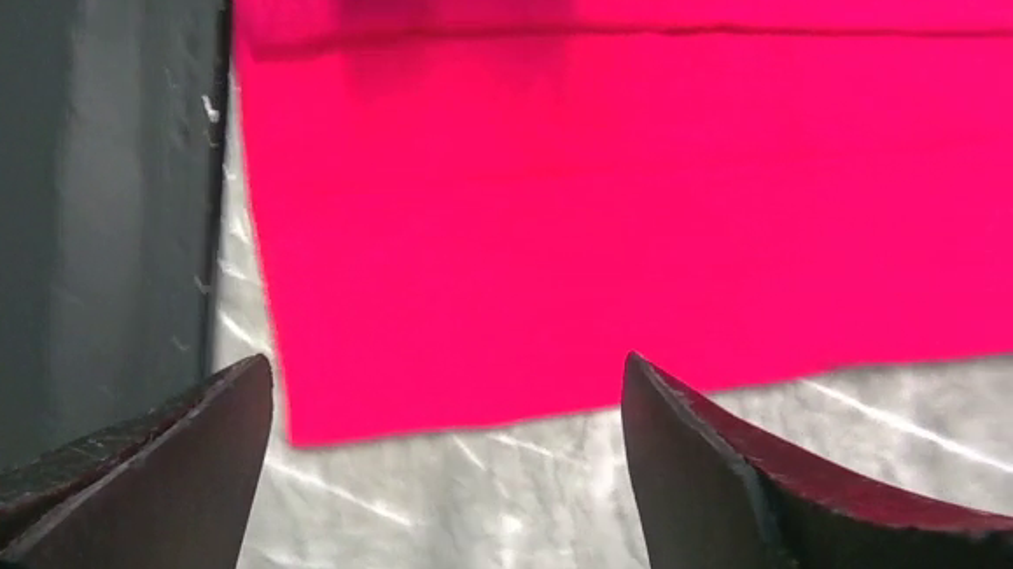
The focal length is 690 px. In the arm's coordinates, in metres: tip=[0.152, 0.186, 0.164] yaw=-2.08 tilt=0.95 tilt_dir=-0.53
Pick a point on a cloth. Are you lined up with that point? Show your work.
Cloth: pixel (576, 121)
Spot straight below the gripper: (447, 358)
Error right in the image ≈ 0.057 m
Error up in the image ≈ 0.106 m
Image right, in the arm's axes = (cos(yaw), sin(yaw)) = (cos(-2.08), sin(-2.08)) = (-0.487, -0.873)
Image up, in the arm's axes = (-sin(yaw), cos(yaw)) = (0.873, -0.487)
Move = error right * image right + error up * image up = 0.057 * (-0.487, -0.873) + 0.106 * (0.873, -0.487) = (0.065, -0.101) m
Goal = tip + move = (0.152, 0.186) + (0.065, -0.101) = (0.217, 0.085) m
Length of the move = sqrt(0.065^2 + (-0.101)^2) = 0.120 m
Lined up (within 0.02 m)? 0.120 >= 0.02, so no
